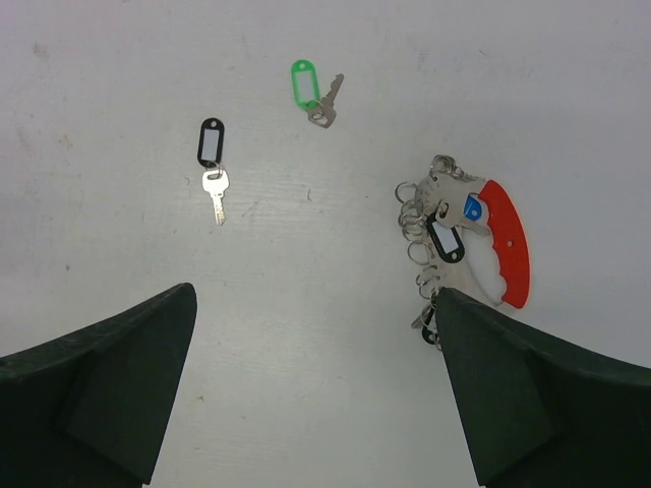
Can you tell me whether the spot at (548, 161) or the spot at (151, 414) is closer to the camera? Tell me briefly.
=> the spot at (151, 414)
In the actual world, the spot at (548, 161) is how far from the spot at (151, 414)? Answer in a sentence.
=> The distance is about 14.7 in.
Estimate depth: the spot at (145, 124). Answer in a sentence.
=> That's 15.5 in.
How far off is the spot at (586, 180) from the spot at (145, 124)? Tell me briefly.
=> Around 16.4 in, point to point.
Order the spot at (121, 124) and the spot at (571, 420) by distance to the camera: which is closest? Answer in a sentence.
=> The closer one is the spot at (571, 420).
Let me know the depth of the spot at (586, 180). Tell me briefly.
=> Maybe 14.0 in.
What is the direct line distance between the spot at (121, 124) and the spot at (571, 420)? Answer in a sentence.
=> It's about 17.1 in.
